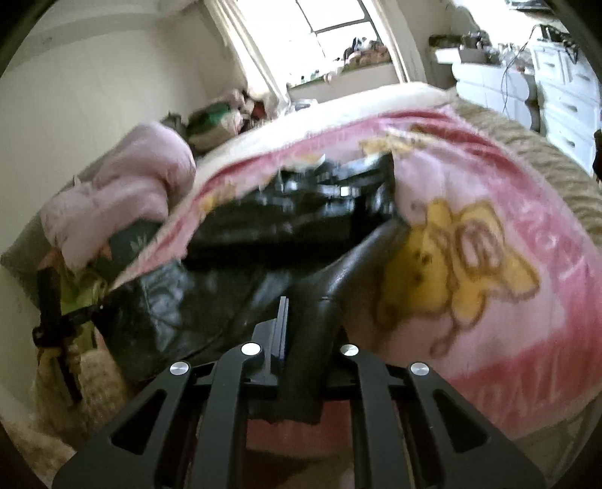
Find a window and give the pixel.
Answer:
(338,18)

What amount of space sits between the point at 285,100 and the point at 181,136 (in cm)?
129.8

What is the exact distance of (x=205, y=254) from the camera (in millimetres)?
429

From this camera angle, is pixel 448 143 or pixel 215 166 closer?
pixel 448 143

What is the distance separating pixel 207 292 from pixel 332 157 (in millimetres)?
464

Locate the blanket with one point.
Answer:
(489,263)

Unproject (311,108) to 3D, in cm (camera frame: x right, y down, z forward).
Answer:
(9.9, -107.3, 156.1)

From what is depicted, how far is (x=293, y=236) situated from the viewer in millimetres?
335

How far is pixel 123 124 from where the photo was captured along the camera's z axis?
1565 mm

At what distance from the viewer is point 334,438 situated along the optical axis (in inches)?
5.48

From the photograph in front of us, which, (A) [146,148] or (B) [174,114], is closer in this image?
(A) [146,148]

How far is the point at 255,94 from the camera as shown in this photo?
7.544ft

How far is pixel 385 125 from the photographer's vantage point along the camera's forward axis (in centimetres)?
62.9

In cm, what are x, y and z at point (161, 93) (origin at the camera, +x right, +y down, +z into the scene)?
(-163.9, -183.1, 193.1)

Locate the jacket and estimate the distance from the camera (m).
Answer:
(245,263), 0.374 m

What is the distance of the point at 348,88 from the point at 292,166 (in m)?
2.431

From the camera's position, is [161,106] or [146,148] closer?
[146,148]

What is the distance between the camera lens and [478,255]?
19.9cm

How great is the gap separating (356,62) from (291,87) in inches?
35.18

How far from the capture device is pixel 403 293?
22.1 cm
